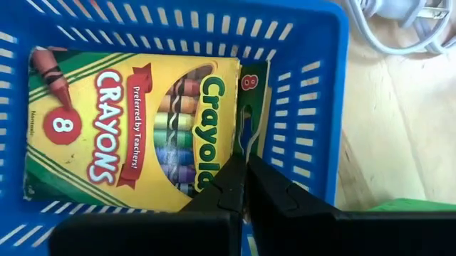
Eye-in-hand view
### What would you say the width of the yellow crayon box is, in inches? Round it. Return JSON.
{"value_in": 4}

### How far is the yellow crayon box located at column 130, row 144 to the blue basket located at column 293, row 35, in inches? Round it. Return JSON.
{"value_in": 4}

